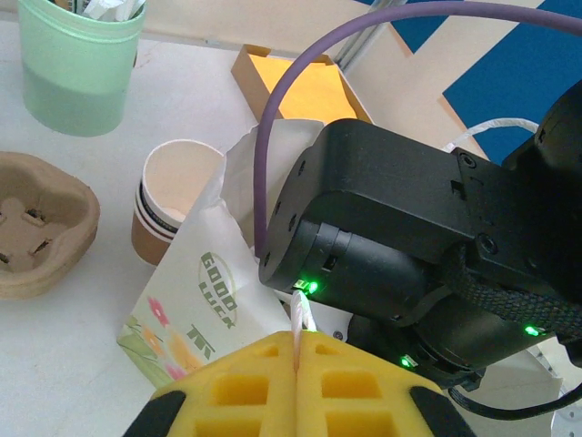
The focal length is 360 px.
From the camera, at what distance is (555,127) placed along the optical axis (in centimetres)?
12.0

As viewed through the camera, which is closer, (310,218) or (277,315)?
(310,218)

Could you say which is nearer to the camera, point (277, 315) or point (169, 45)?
point (277, 315)

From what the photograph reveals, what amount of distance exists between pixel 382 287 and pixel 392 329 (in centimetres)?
6.4

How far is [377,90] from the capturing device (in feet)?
2.791

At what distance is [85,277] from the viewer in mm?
349

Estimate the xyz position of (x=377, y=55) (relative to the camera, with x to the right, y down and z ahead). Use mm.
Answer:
(202, -381, 833)

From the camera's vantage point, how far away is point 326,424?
0.055 m

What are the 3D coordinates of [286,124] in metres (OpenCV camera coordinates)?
(-0.003, -0.051, 0.194)

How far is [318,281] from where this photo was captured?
12.3 cm

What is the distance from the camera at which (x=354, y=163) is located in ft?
0.359

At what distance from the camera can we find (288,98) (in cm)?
60.5

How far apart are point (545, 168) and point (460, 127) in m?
0.670

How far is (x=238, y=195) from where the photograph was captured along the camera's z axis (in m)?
0.183

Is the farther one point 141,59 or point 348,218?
point 141,59

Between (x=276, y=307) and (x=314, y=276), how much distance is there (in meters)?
0.042

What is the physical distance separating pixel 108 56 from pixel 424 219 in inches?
14.23
